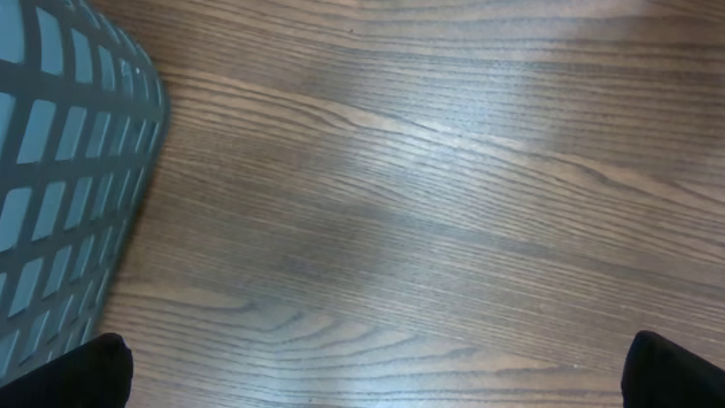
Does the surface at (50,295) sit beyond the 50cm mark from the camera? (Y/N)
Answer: N
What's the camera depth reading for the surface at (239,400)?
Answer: ~35.1cm
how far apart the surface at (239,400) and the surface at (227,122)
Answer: ~22.1cm
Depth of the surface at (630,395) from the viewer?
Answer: ~9.2cm
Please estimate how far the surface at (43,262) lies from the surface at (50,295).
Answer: ~2.8cm
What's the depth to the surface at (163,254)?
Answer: ~33.6cm
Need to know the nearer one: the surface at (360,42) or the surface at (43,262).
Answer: the surface at (43,262)
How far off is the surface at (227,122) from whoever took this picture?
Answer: ~32.4cm
